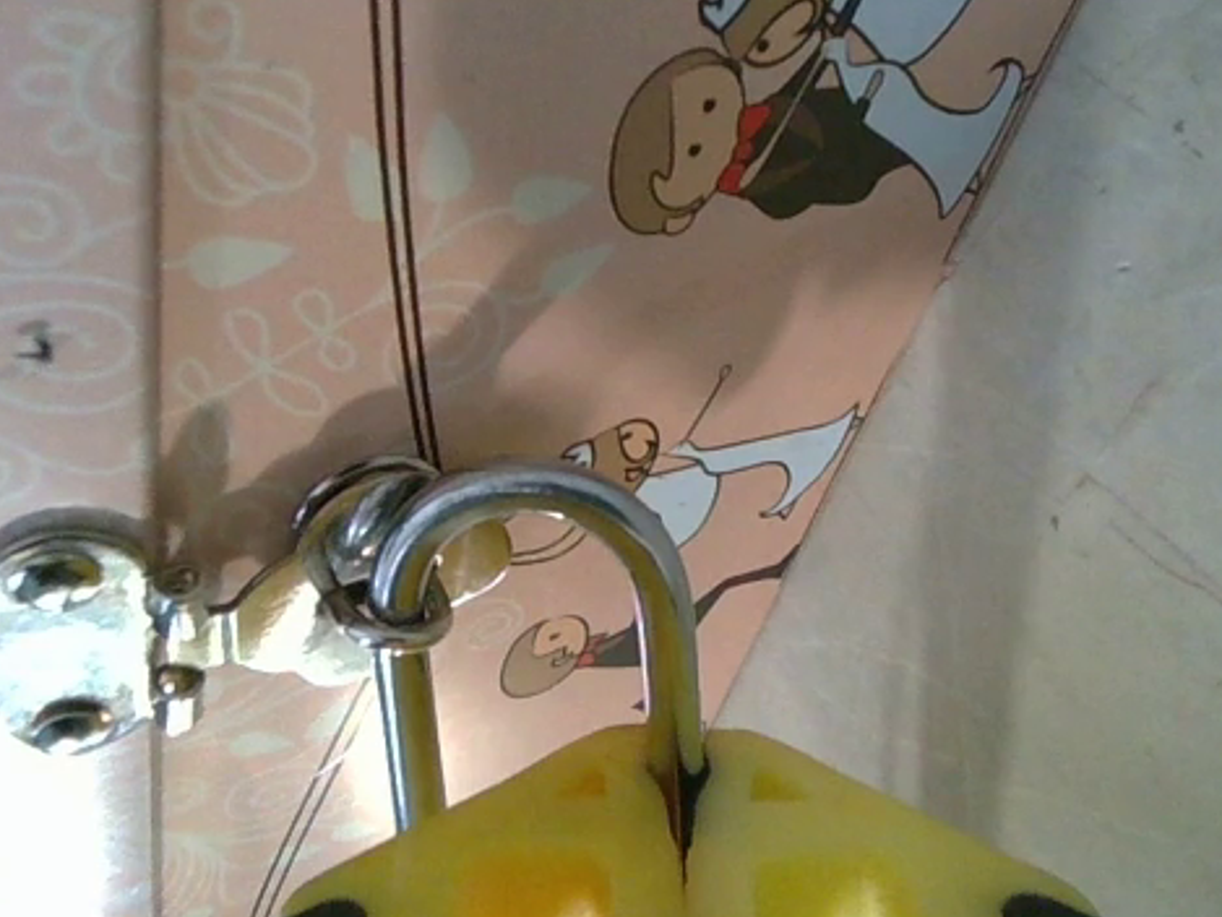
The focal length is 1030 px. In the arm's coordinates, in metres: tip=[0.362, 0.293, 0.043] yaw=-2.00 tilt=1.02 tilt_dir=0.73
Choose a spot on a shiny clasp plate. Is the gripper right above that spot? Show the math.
Shiny clasp plate: pixel (66, 647)
Spot straight below the gripper: (913, 710)
Offset right in the image ≈ -0.006 m
Offset up in the image ≈ 0.022 m
Image right, in the arm's axes = (cos(yaw), sin(yaw)) = (cos(-2.00), sin(-2.00)) = (-0.416, -0.909)
Image up, in the arm's axes = (-sin(yaw), cos(yaw)) = (0.909, -0.416)
Move = offset right * image right + offset up * image up = -0.006 * (-0.416, -0.909) + 0.022 * (0.909, -0.416) = (0.022, -0.004) m
New position = tip + move = (0.362, 0.293) + (0.022, -0.004) = (0.384, 0.289) m
Distance to move = sqrt(0.022^2 + (-0.004)^2) = 0.022 m
Lined up (within 0.02 m)? 0.022 >= 0.02, so no
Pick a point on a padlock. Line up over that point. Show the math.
Padlock: pixel (545, 480)
Spot straight below the gripper: (913, 710)
Offset right in the image ≈ 0.005 m (measured parallel to the ground, though from here the point appears left of the landing spot)
Offset up in the image ≈ 0.031 m
Image right, in the arm's axes = (cos(yaw), sin(yaw)) = (cos(-2.00), sin(-2.00)) = (-0.416, -0.909)
Image up, in the arm's axes = (-sin(yaw), cos(yaw)) = (0.909, -0.416)
Move = offset right * image right + offset up * image up = 0.005 * (-0.416, -0.909) + 0.031 * (0.909, -0.416) = (0.026, -0.017) m
New position = tip + move = (0.362, 0.293) + (0.026, -0.017) = (0.388, 0.276) m
Distance to move = sqrt(0.026^2 + (-0.017)^2) = 0.031 m
Already lined up (within 0.02 m)? 0.031 >= 0.02, so no
